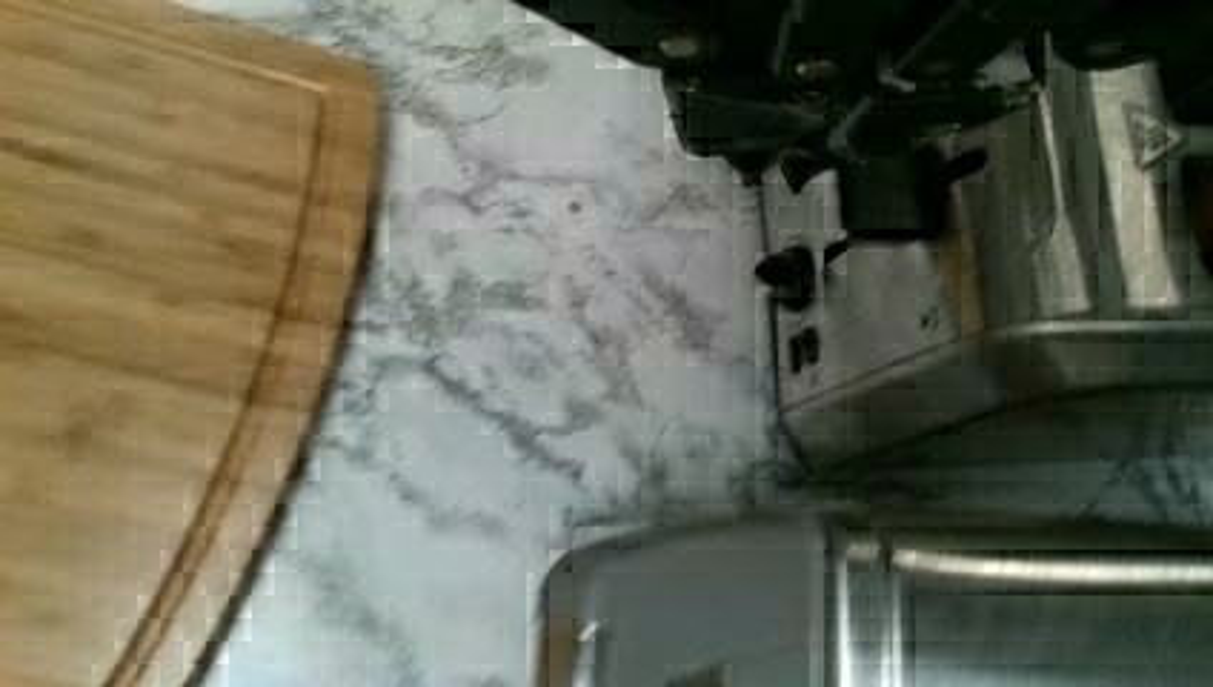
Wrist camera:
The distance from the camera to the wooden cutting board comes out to 0.371m.
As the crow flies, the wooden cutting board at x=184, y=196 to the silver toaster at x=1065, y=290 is 0.335m.
